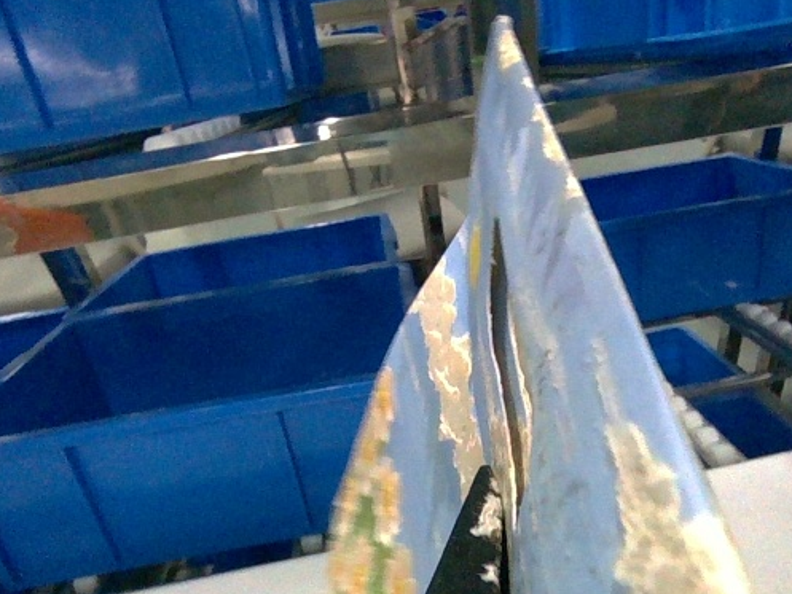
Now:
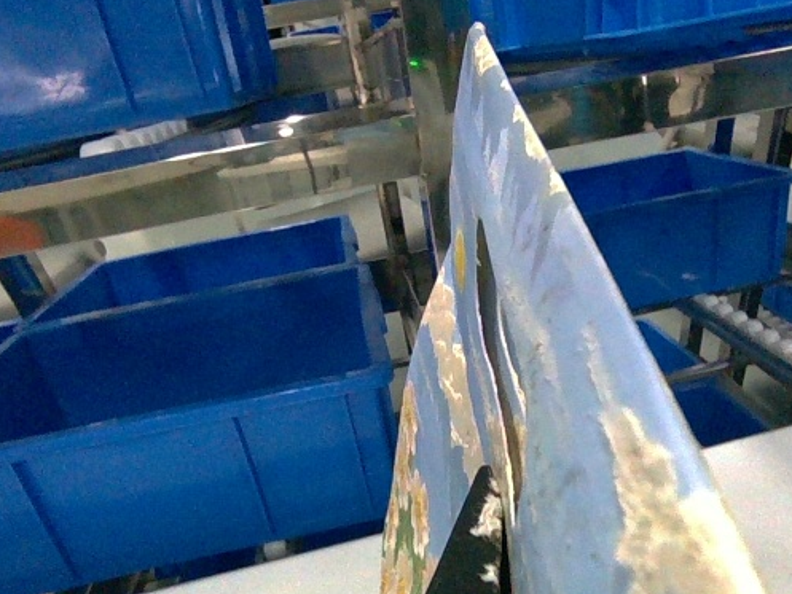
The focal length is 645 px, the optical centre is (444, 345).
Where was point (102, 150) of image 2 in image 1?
[165, 144]
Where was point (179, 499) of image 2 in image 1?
[220, 490]
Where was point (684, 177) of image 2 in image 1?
[728, 183]
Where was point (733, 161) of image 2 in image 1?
[781, 168]
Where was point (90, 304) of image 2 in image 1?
[134, 295]
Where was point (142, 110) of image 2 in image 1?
[196, 106]
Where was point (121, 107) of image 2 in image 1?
[177, 102]
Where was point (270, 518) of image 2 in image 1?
[309, 512]
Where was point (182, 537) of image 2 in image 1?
[221, 527]
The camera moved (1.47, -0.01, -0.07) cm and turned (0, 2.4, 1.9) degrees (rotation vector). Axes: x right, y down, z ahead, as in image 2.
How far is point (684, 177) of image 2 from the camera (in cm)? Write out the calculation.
Match in image 1: (728, 183)
Lens distortion: small
Without the rotation = (728, 183) rotated by (0, -2.4, -1.9) degrees = (691, 177)
Shift in x = 691 - 684 = 7 px, too small to triangulate
Depth ≈ 113.3 cm
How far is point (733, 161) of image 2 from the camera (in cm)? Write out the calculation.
Match in image 1: (781, 168)
Lens distortion: small
Without the rotation = (781, 168) rotated by (0, -2.4, -1.9) degrees = (741, 161)
Shift in x = 741 - 733 = 8 px, too small to triangulate
Depth ≈ 101.8 cm
